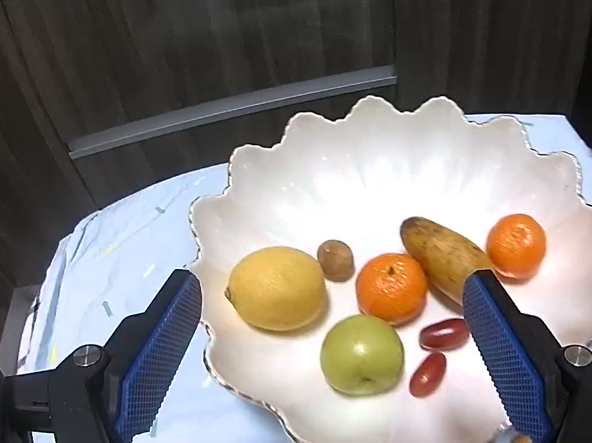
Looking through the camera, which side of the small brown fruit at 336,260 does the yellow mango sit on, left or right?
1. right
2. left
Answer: 1.
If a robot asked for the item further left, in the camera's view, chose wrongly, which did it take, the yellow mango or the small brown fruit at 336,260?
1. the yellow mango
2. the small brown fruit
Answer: 1.
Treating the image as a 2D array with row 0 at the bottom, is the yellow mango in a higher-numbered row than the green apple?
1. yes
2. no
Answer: 1.
